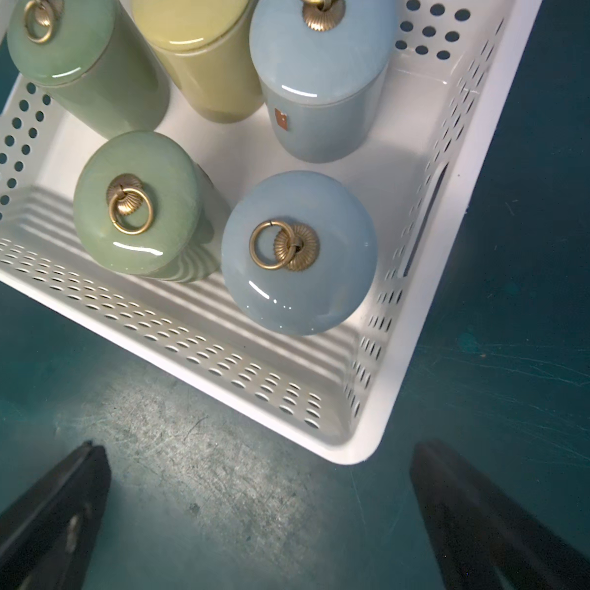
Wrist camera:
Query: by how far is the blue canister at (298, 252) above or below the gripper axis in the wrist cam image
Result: 2.8 cm up
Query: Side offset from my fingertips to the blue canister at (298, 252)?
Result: 2.0 cm right
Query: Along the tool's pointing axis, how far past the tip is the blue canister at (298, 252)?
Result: about 8.7 cm
